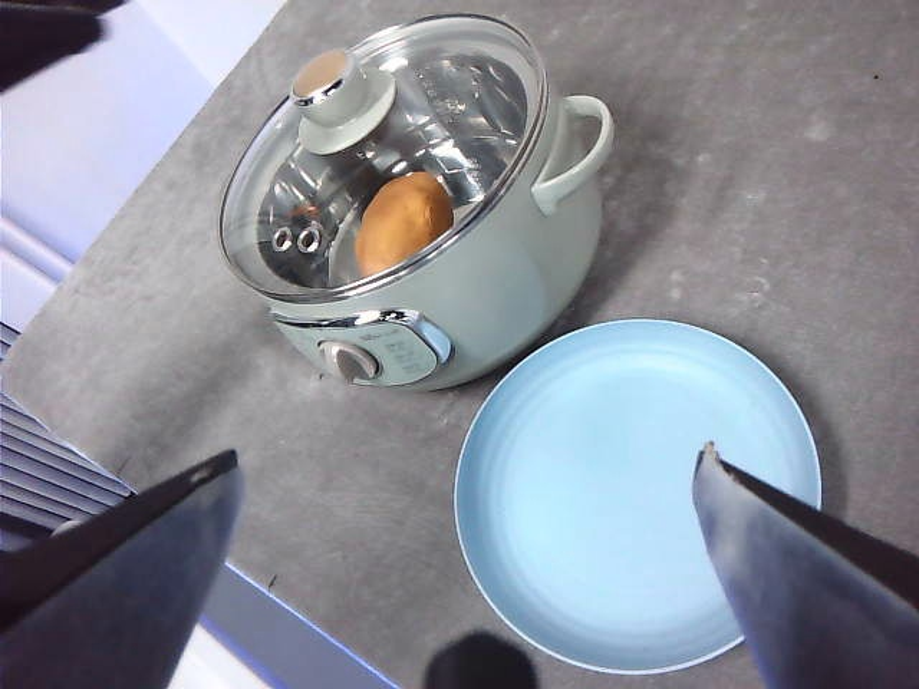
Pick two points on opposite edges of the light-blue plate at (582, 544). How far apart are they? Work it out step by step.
Real size ≈ 19.9 cm
Opposite edges: (538, 647), (720, 336)
Size in pixels = √((720 - 538)² + (647 - 336)²) = 360 px
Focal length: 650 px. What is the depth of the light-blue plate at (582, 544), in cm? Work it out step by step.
Depth = focal length · real size / size in pixels = 650 · 19.9 / 360 = 35.9 cm
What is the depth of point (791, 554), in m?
0.100
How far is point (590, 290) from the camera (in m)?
0.459
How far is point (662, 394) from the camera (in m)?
0.392
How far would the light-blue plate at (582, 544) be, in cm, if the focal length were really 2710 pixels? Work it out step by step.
Depth = focal length · real size / size in pixels = 2710 · 19.9 / 360 = 149.8 cm
